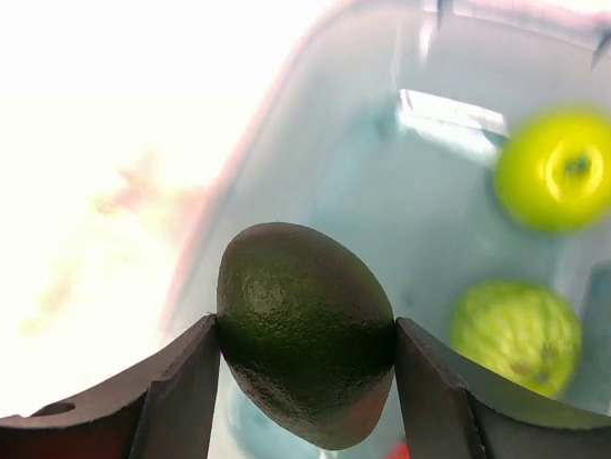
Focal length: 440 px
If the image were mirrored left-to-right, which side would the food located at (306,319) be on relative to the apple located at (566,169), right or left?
right

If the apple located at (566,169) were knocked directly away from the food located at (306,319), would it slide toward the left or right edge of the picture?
right

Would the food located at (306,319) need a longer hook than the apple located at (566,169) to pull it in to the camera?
no

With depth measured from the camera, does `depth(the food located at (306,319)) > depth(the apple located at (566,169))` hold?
no

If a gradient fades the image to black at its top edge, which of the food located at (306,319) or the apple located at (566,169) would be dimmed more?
the apple

